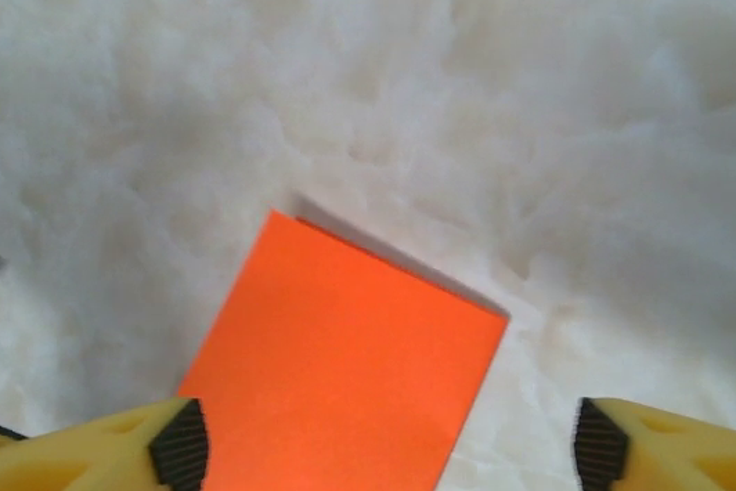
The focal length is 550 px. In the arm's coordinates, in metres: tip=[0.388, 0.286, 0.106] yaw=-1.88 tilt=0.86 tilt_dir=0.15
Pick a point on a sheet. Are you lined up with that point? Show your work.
Sheet: at (347, 394)
Where the gripper would land if lowered vertically: (520, 406)
Error right in the picture ≈ -0.058 m
Error up in the picture ≈ 0.004 m
Picture right, in the arm's axes = (cos(yaw), sin(yaw)) = (cos(-1.88), sin(-1.88)) = (-0.304, -0.953)
Picture up, in the arm's axes = (-sin(yaw), cos(yaw)) = (0.953, -0.304)
Move = error right * picture right + error up * picture up = -0.058 * (-0.304, -0.953) + 0.004 * (0.953, -0.304) = (0.021, 0.054) m
Goal = tip + move = (0.388, 0.286) + (0.021, 0.054) = (0.409, 0.340) m
Length of the move = sqrt(0.021^2 + 0.054^2) = 0.058 m
Lined up (within 0.02 m)? 0.058 >= 0.02, so no
